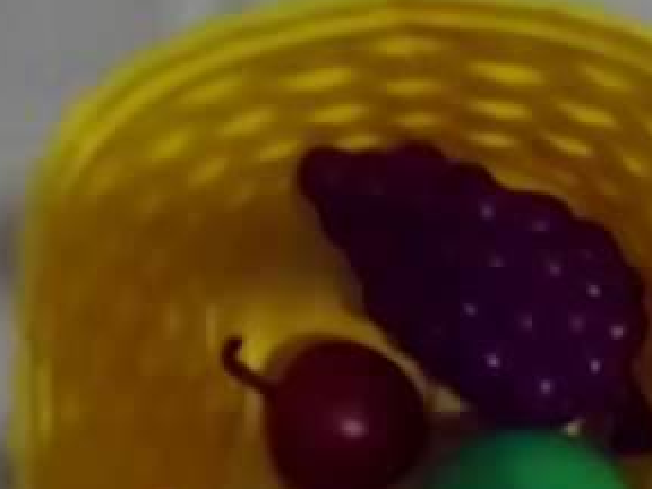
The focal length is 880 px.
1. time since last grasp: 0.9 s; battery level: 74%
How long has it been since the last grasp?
It has been 0.9 seconds since the last grasp.
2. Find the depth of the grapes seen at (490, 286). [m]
0.254
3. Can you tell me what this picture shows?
A yellow basket holds a dark purple bunch of grapes, a round dark red fruit with a curved stem, and a smooth green object that is only partly in view.
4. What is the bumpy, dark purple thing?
A bunch of grapes.
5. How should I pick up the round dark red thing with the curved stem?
Gently, by its round body.
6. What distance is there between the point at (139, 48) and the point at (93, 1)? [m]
0.033
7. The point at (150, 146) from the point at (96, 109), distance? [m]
0.022
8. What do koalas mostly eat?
Eucalyptus leaves.
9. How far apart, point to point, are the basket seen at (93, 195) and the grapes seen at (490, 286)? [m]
0.116
